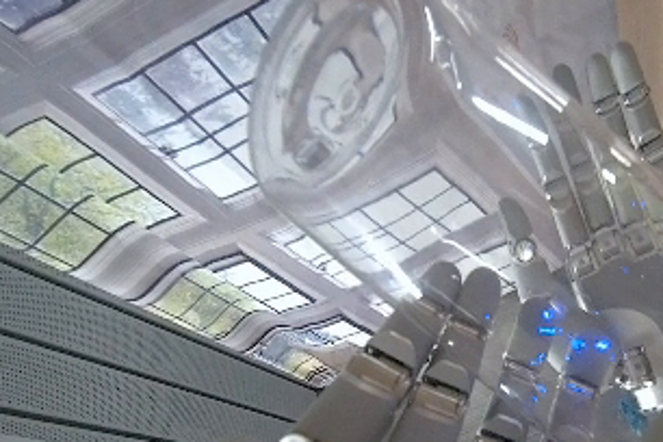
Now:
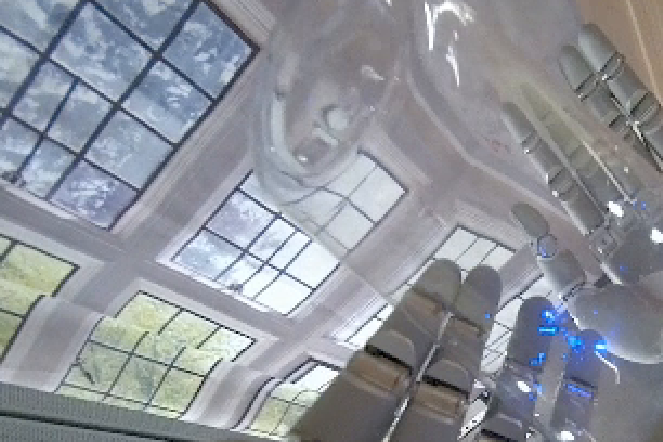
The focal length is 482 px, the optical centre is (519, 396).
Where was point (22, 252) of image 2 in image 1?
out of view
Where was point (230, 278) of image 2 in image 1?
[164, 139]
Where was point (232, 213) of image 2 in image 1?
[181, 67]
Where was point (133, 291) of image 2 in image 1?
[36, 113]
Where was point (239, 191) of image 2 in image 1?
[194, 46]
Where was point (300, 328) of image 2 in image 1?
[234, 217]
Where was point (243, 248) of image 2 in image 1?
[186, 110]
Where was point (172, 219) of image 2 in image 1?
[102, 50]
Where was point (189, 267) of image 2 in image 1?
[114, 110]
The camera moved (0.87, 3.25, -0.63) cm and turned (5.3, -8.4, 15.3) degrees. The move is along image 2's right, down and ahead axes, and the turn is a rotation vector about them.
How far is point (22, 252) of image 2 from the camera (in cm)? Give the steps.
Same point in image 1: out of view, so can't triangulate
Depth by eye ≈ 54.5 cm
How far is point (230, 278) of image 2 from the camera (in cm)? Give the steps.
Same point in image 1: (164, 139)
Lens distortion: small, but non-square pixels can throw off triangulation
Depth by eye ≈ 66.6 cm
